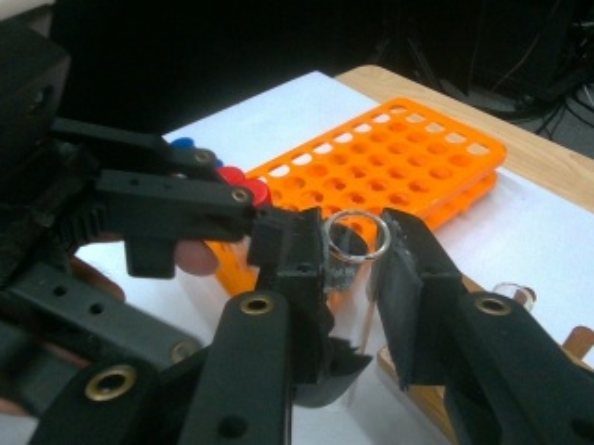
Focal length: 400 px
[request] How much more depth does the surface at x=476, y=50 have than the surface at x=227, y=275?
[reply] 1.135 metres farther.
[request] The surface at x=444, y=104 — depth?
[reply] About 0.490 metres from the camera.
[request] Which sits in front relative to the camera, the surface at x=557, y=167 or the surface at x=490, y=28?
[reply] The nearer one is the surface at x=557, y=167.
